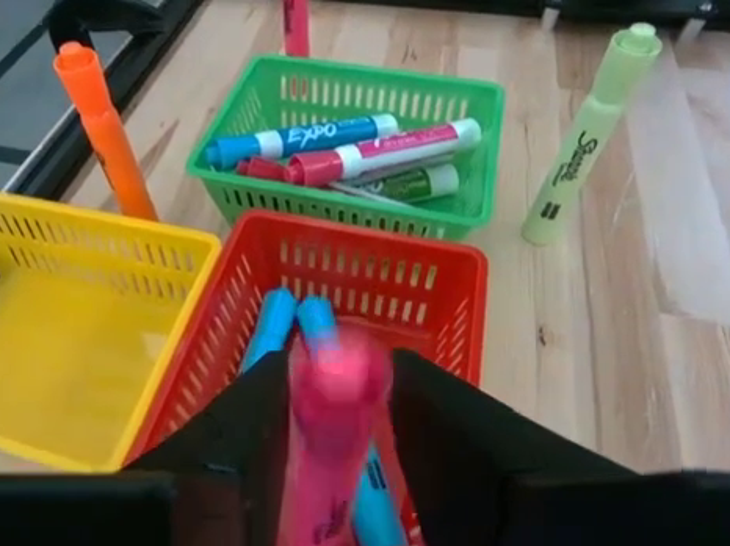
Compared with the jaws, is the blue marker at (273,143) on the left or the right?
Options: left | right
left
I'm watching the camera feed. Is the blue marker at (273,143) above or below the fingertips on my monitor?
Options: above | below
above
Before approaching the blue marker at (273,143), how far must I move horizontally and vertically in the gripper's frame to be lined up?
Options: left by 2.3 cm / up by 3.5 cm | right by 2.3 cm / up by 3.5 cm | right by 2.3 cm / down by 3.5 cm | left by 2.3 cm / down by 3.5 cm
left by 2.3 cm / up by 3.5 cm
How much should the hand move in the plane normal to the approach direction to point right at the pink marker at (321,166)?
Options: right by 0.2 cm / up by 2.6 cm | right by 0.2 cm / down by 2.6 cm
right by 0.2 cm / up by 2.6 cm
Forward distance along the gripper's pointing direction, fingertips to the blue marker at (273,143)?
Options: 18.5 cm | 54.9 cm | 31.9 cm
18.5 cm
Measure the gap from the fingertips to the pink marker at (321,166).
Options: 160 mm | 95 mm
160 mm
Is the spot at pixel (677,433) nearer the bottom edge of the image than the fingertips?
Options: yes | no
yes
